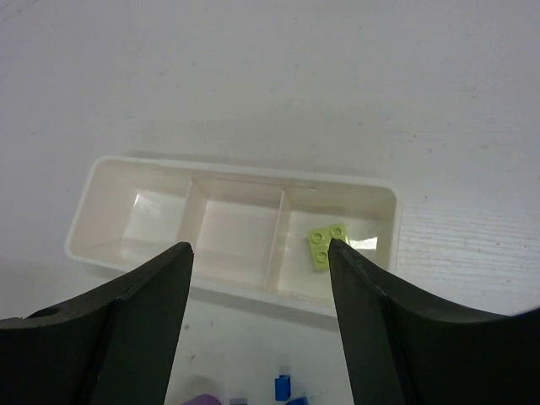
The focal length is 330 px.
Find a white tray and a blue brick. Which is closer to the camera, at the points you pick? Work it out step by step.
White tray: at (246, 218), depth ≈ 31.4 cm
Blue brick: at (283, 381), depth ≈ 25.7 cm
Comparison: 25.7 < 31.4
Closer to the camera: blue brick
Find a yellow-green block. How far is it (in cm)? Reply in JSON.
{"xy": [319, 238], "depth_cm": 27.1}
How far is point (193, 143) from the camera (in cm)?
35.9
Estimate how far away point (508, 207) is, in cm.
26.4
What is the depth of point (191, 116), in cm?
37.1
